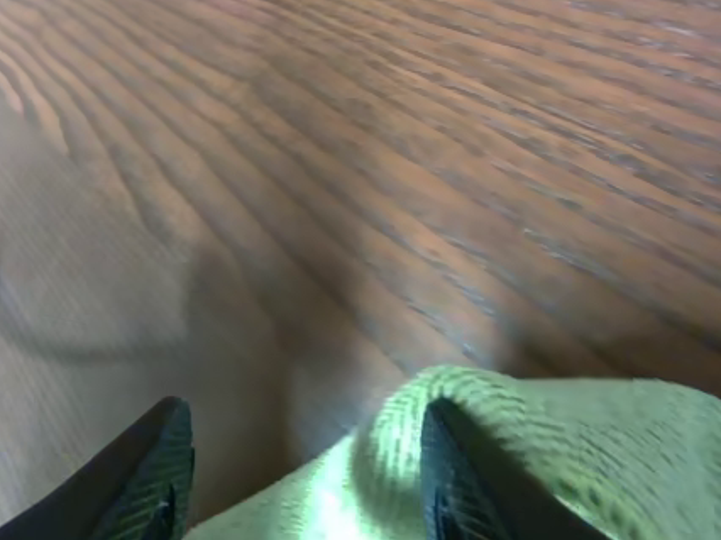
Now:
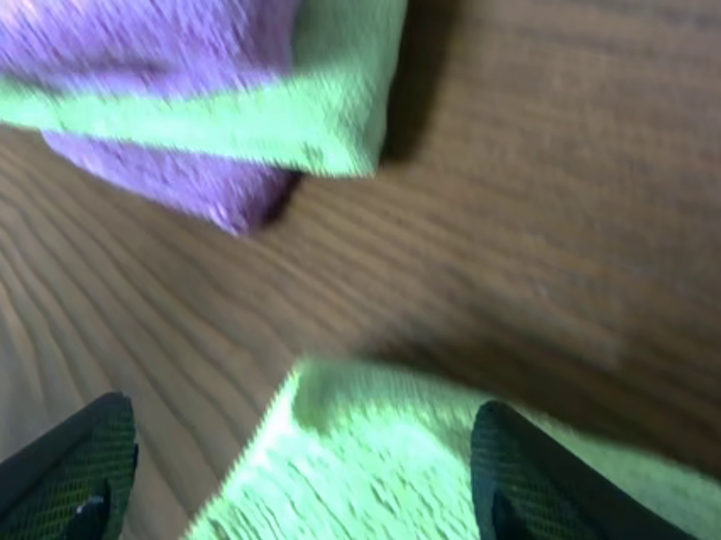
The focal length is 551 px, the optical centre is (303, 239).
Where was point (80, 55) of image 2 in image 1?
out of view
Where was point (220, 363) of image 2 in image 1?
[223, 96]
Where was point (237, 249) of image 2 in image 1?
[241, 7]
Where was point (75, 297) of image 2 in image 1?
[95, 70]
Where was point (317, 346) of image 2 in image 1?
[304, 67]
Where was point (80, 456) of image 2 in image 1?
on the gripper
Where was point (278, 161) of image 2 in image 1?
out of view
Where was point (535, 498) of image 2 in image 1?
on the gripper
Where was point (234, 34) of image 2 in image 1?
out of view
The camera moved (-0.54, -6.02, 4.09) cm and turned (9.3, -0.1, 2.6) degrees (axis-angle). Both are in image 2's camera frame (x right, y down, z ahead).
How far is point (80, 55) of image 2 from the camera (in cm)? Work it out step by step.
In image 1: out of view, so can't triangulate
Estimated depth ≈ 14.1 cm
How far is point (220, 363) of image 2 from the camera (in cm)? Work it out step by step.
In image 1: (223, 96)
Lens distortion: small
Corrected for the turn = (223, 96) rotated by (-9.3, 0.1, -2.6) degrees = (222, 192)
Disparity in y = 192 - 363 = -171 px
Pixels from centre = 192 - 239 = -47 px
Depth = (focal length * move down - pixels from centre * move ahead) / disparity = (551 * (-6.02) - (-47) * 4.09) / (-171) = (-3317.02 - (-192.23)) / (-171) = -3124.79 / (-171) = 18.3 cm
